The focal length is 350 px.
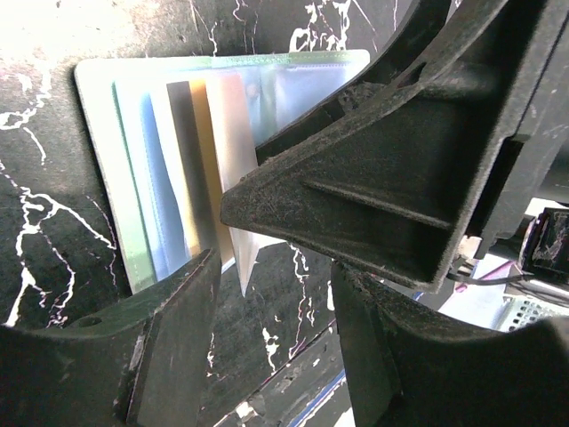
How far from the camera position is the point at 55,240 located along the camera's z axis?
13.3 centimetres

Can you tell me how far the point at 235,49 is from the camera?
0.540ft

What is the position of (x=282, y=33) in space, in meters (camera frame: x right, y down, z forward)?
(0.002, -0.095, 0.180)

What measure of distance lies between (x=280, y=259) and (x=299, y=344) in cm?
8.1

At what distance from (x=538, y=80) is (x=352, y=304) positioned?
7.6 cm

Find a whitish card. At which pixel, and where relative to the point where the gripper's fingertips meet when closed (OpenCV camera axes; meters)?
(232, 133), offset (-0.019, -0.057, 0.011)

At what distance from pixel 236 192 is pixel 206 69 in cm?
6.5

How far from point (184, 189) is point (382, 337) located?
11.0 cm

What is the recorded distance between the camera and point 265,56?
0.569 ft

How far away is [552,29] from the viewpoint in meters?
0.080

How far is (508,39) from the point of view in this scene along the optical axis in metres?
0.088

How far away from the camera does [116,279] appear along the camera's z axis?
0.505 ft

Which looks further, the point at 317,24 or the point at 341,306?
the point at 317,24

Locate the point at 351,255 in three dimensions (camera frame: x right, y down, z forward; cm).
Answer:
(2.5, 1.4, 12.1)

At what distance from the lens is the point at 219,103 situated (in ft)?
0.500

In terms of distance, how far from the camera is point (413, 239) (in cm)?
11.9

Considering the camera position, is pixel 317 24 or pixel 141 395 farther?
pixel 317 24
